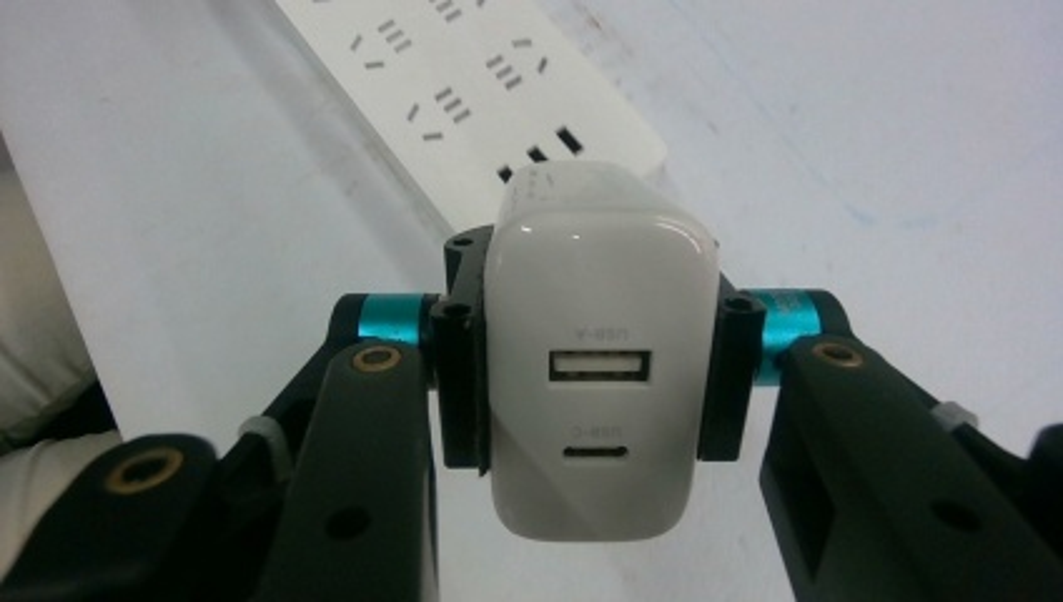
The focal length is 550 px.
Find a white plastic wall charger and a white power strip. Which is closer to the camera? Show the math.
White plastic wall charger: pixel (602, 269), depth ≈ 7.9 cm
White power strip: pixel (482, 99), depth ≈ 21.5 cm
Compare the depths: 7.9 < 21.5
Answer: white plastic wall charger
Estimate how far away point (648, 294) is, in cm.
8.1
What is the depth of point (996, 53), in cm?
25.6
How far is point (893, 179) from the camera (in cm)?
23.8
